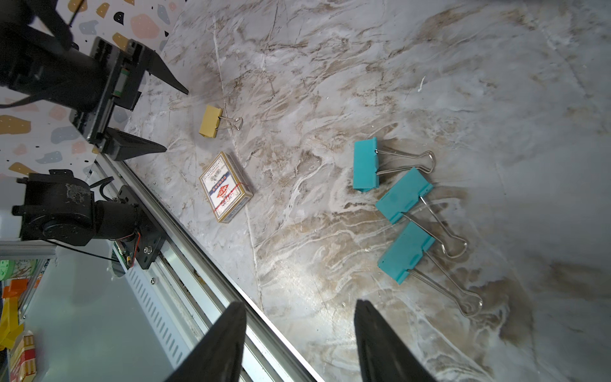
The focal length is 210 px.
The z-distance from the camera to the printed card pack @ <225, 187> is 31 cm.
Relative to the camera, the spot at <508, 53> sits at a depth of 20 cm.
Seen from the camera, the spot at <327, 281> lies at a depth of 23 cm.
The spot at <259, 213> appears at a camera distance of 30 cm.
